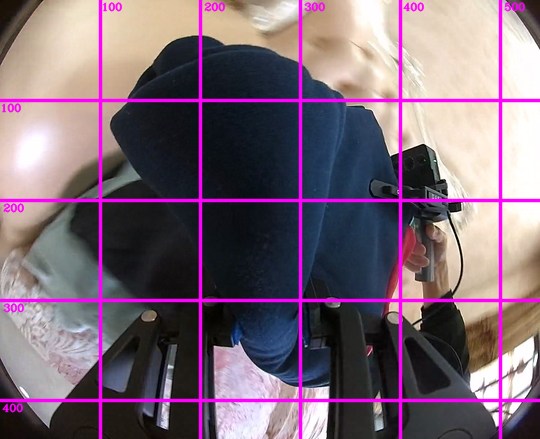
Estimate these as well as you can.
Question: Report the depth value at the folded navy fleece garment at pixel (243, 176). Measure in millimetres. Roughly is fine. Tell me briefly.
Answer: Somewhere near 58 millimeters.

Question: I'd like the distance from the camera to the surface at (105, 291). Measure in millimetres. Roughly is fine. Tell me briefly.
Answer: Approximately 158 millimeters.

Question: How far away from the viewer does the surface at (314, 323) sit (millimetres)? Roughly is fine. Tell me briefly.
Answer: Estimated at 77 millimeters.

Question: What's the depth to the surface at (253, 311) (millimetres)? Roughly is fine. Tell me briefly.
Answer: Roughly 76 millimeters.

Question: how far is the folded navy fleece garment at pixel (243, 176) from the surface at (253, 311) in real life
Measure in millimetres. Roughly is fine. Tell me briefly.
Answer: 52 millimeters

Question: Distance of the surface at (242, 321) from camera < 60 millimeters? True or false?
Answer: False.

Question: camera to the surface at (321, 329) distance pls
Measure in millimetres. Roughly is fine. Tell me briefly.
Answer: Around 74 millimeters.

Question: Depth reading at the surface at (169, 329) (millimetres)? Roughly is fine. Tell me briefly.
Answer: Roughly 70 millimeters from the viewpoint.

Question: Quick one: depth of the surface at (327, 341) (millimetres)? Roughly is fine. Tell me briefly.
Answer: Estimated at 73 millimeters.

